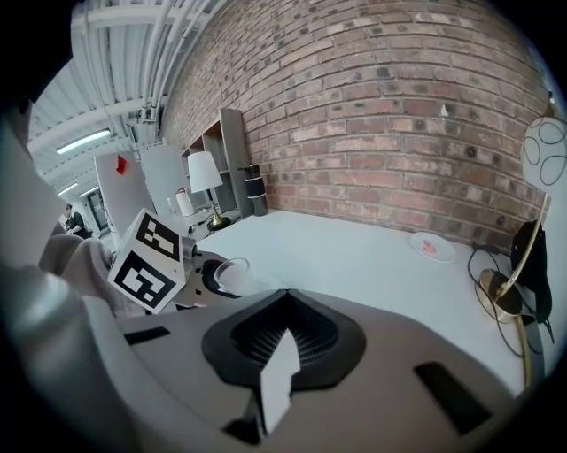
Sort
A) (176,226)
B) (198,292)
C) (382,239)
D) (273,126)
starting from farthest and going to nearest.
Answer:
(176,226), (273,126), (382,239), (198,292)

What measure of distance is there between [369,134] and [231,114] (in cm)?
64.7

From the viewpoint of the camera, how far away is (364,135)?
0.346 metres

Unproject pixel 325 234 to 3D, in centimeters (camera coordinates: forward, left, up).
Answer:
(44.5, -12.8, -3.1)

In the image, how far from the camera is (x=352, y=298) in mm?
227

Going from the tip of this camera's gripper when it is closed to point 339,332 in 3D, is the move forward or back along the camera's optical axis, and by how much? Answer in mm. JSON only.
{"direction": "back", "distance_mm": 57}

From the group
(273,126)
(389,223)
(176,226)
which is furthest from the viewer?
(176,226)

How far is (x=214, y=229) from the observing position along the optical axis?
0.625 m

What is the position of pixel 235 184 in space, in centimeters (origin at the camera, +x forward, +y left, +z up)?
(65.1, 27.0, 21.4)

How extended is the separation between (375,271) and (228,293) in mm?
304

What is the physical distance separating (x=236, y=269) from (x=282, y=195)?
51.9 cm

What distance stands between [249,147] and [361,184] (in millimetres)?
596

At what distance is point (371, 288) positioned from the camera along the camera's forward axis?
0.234 meters

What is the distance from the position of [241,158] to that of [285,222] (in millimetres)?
427

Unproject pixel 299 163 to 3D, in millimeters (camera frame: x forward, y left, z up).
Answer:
(535, -47, 264)

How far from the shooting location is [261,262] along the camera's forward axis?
1.192 ft

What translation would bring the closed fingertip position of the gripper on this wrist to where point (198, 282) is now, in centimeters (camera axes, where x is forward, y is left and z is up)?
(3.7, 10.6, -1.9)

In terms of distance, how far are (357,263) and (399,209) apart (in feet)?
0.836

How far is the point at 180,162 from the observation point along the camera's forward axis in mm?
1261

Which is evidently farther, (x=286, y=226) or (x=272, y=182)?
(x=272, y=182)

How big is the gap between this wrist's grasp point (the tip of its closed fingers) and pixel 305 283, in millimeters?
194

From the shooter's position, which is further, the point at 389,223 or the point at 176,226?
the point at 176,226

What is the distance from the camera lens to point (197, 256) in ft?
0.603

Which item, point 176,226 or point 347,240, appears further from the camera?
point 176,226

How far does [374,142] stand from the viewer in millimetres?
337

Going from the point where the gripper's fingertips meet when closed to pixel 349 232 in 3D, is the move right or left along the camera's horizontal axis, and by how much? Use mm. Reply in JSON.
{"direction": "right", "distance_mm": 219}

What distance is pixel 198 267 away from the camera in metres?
0.166
